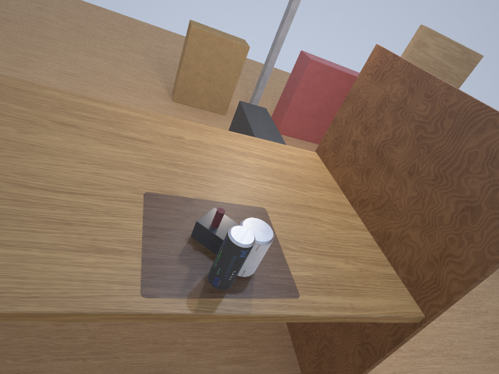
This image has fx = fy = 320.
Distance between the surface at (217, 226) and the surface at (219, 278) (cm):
12
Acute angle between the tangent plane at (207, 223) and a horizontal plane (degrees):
2
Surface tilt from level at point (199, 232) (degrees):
90
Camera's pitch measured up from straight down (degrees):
58
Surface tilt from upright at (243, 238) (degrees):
90
